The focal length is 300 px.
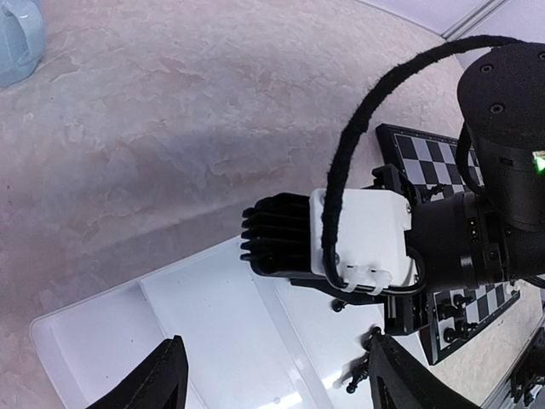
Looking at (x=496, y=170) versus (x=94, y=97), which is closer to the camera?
(x=496, y=170)

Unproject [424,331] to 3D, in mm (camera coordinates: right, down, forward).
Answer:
(163, 136, 277)

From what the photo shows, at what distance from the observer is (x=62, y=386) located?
0.481 feet

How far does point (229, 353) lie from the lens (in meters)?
0.204

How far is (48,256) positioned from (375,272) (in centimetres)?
21.0

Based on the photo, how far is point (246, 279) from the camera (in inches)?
8.91

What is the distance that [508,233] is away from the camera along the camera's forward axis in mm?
117

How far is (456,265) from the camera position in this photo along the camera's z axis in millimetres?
137

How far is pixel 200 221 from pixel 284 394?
0.153 m

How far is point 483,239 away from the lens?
0.415 feet

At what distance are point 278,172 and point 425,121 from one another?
0.279 m

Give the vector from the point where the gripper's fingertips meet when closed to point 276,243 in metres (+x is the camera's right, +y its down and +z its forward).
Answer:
(0.000, -0.035, 0.030)

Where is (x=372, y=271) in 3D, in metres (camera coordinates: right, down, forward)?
(0.042, 0.028, 0.122)

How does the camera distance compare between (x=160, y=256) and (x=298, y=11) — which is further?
(x=298, y=11)

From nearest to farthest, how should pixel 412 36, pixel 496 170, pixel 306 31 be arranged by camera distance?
pixel 496 170
pixel 306 31
pixel 412 36

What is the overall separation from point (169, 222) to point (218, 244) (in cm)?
4.1

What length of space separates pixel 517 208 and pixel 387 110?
0.299 meters

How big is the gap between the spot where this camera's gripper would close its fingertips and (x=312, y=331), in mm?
153

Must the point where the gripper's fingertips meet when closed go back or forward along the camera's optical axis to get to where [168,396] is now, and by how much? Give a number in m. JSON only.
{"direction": "back", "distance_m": 0.017}

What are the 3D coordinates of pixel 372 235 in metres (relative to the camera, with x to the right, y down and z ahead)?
(0.044, 0.014, 0.129)

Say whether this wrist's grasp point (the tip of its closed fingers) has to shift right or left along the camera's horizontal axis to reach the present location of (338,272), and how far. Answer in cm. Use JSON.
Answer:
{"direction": "right", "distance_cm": 2.4}

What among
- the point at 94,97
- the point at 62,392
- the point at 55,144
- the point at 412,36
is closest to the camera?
the point at 62,392

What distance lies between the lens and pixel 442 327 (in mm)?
278

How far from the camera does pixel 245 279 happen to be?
22.6 cm

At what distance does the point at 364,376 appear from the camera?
232 mm

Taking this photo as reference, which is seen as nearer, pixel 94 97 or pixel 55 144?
pixel 55 144

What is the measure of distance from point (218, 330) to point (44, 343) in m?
0.131
